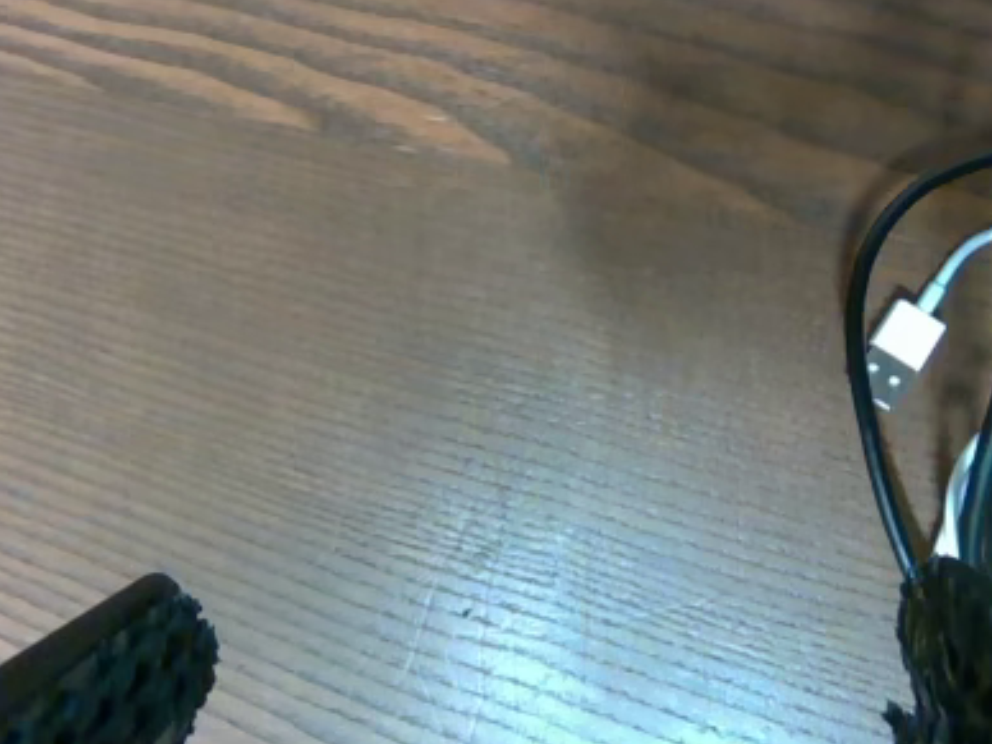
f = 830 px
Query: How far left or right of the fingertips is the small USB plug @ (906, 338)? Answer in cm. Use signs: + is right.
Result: +9.2
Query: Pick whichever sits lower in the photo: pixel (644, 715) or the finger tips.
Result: pixel (644, 715)
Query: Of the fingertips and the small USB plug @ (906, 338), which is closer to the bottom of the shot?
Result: the fingertips
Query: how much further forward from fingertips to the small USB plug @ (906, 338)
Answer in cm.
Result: 11.7
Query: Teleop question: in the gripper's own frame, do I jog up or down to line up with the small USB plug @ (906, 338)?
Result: down
